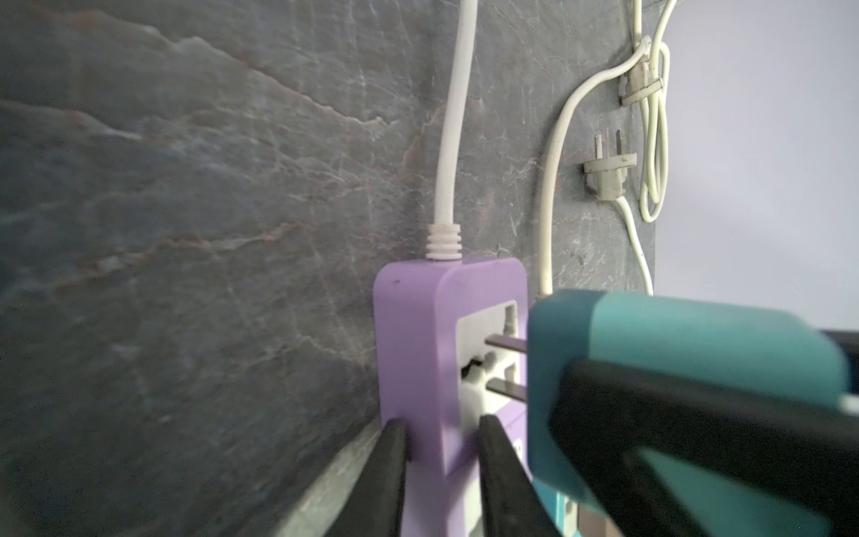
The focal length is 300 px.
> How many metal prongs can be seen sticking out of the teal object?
Two prongs
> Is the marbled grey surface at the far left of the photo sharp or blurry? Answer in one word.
Blurry
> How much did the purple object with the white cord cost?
The photo doesn't show its price, so I can't tell.
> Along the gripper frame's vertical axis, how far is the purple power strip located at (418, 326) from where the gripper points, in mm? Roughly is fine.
up 34
